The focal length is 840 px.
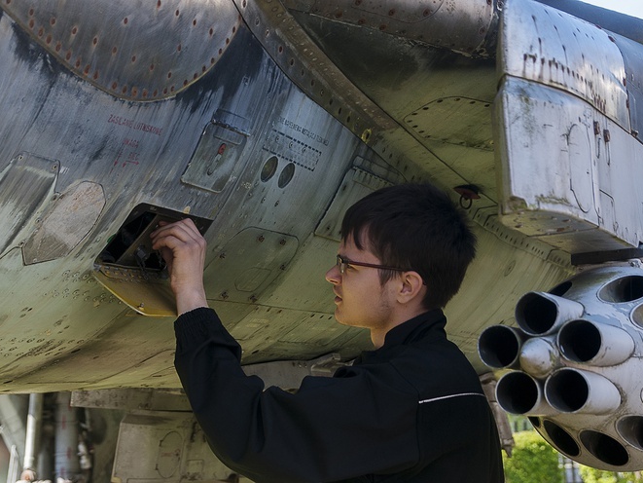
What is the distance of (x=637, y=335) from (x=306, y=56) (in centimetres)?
178

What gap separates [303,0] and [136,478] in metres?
3.83

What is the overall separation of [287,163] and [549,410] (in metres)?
1.53

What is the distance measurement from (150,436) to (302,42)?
3.48 m

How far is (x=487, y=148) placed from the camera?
14.8 feet

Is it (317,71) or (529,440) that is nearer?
(317,71)

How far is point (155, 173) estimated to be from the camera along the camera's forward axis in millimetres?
3136

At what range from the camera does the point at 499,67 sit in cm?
342

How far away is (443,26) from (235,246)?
4.29 ft

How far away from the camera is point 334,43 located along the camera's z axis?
141 inches

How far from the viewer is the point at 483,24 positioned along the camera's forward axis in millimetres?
3625

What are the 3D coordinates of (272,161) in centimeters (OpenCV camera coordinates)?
(-21, -35, 363)

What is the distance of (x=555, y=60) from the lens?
3.53m

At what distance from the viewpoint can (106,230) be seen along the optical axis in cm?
315

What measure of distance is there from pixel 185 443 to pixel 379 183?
280cm

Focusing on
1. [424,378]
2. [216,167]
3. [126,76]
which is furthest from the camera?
[216,167]

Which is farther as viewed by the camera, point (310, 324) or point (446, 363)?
point (310, 324)

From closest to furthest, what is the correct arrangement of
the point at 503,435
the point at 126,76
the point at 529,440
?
1. the point at 126,76
2. the point at 503,435
3. the point at 529,440

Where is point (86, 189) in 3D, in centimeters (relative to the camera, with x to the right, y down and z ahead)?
(-82, -18, 294)

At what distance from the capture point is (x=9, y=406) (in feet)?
25.8

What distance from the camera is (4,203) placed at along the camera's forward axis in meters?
2.73

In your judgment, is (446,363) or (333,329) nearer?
(446,363)

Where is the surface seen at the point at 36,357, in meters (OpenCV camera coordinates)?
(-1.21, 0.49, 3.57)
